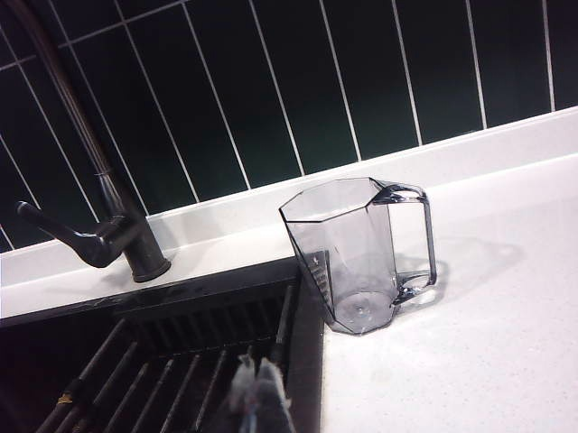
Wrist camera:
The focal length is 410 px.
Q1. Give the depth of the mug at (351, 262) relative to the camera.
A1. About 0.283 metres

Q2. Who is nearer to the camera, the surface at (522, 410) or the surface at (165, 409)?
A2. The surface at (522, 410)

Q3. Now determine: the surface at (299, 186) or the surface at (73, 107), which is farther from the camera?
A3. The surface at (299, 186)

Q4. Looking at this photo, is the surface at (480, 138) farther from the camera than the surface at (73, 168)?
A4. No

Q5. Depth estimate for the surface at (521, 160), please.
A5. About 0.498 metres

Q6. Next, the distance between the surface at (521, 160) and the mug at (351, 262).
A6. About 0.334 metres

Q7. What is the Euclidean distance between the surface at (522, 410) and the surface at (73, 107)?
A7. About 0.486 metres

